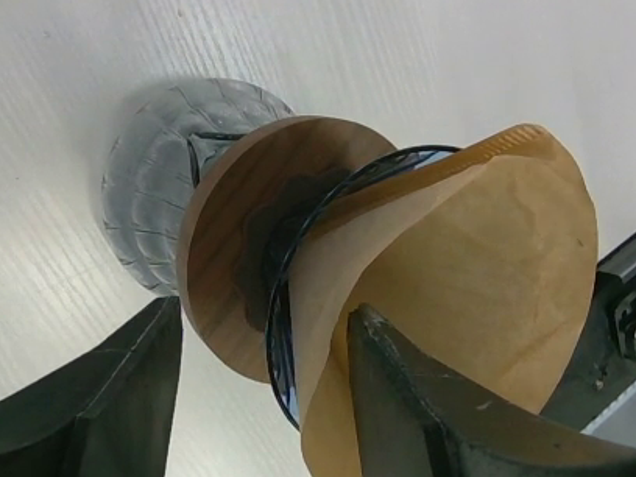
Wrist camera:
**Question:** depth of the surface at (x=440, y=243)
In millimetres, please. Leave out the unit.
**Answer:** 187

**Question:** Identify whichever of the surface at (x=30, y=449) and the surface at (x=183, y=273) lies farther from the camera.
**Answer:** surface at (x=183, y=273)

**Question:** distance from camera to the surface at (x=423, y=186) (millimetres)? Leave out the unit.
**Answer:** 159

**Question:** Now determine: the surface at (x=624, y=231) or the surface at (x=526, y=279), which is farther from the camera?
**Answer:** surface at (x=624, y=231)

**Question:** what depth is the surface at (x=103, y=22) at
In millimetres, please. Leave out the unit.
**Answer:** 257

**Question:** Report the point-to-point distance between the surface at (x=624, y=231) and the surface at (x=30, y=449). In millimetres, please. Leave out the unit.
**Answer:** 526

